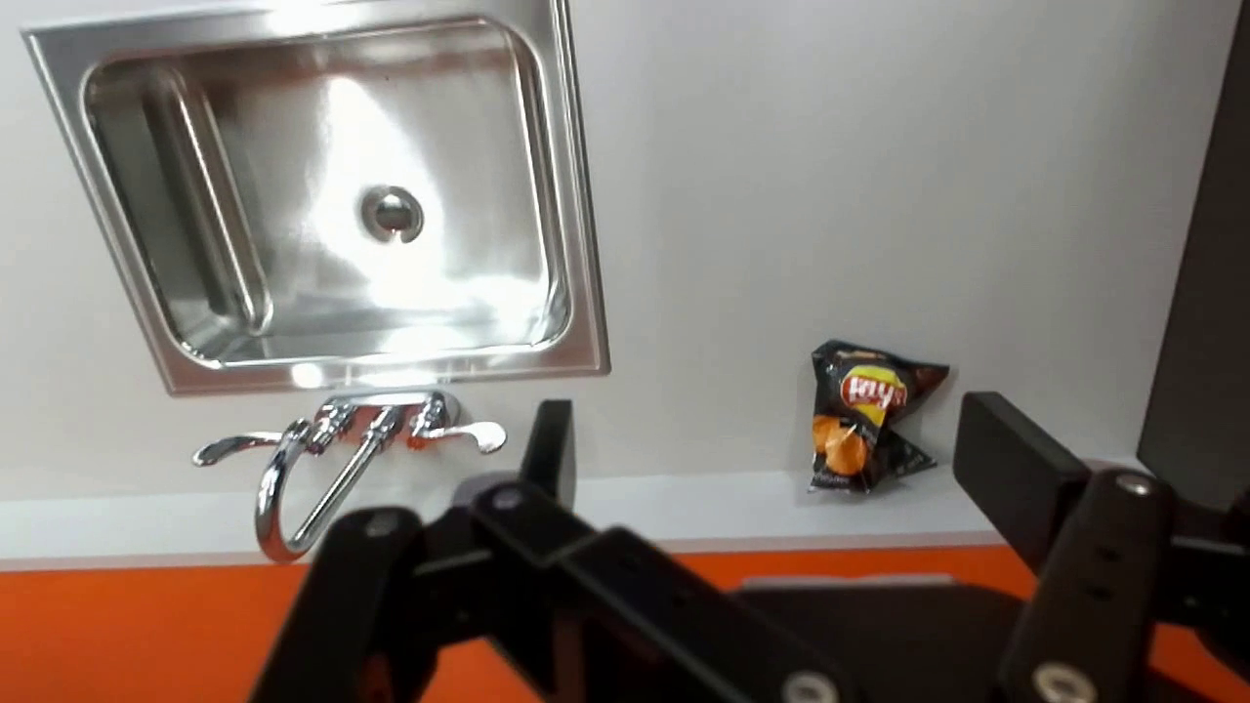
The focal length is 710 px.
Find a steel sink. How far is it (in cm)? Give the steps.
Pixel: (585, 323)
Opposite edges: (93, 210), (588, 179)
Apparent size = √((588 - 93)² + (210 - 179)²) = 496 px
True size ≈ 48.5 cm
Distance = focal length × true size / apparent size = 710 × 48.5 / 496 = 69.4 cm
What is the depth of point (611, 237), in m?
0.666
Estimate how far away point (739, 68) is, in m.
0.597
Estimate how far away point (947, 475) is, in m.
0.728
